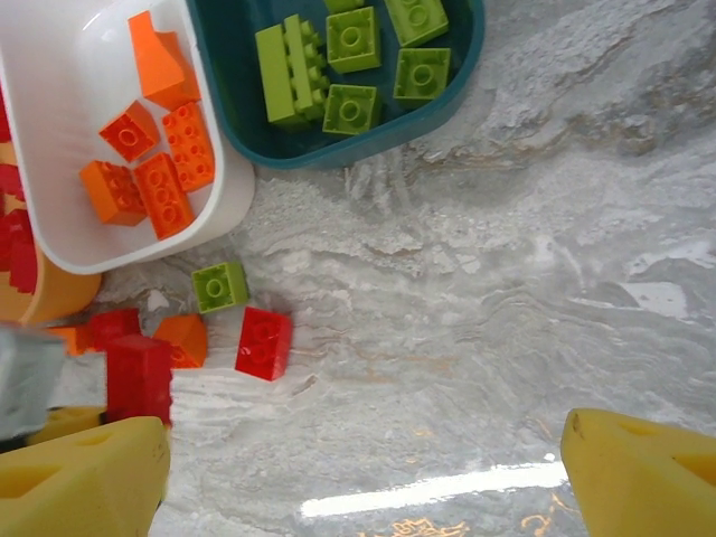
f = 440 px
From the camera, how far is the loose bricks at (265, 341)? Use a full sentence.

The distance between the lens and the loose bricks at (265, 341) is 12.2 inches.

The spot at pixel (212, 17) is how far from the camera? Use a full sentence.

From the viewpoint of this photo, the spot at pixel (212, 17) is 11.3 inches away.

Which is closer to the camera if you compare the teal tray at (335, 152) and the spot at pixel (213, 493)? Use a full sentence.

Between the teal tray at (335, 152) and the spot at pixel (213, 493), the one more in the foreground is the teal tray at (335, 152).

Find out if the spot at pixel (674, 290) is farther than 4 inches from the camera

Yes

The spot at pixel (53, 434) and the spot at pixel (652, 262): how much farther off is the second one? Use a full sentence.

The spot at pixel (652, 262) is more remote from the camera than the spot at pixel (53, 434) by 1.6 inches.

How far does the camera sit from the spot at pixel (2, 187)? Use a full sentence.

The distance from the camera to the spot at pixel (2, 187) comes out to 14.7 inches.

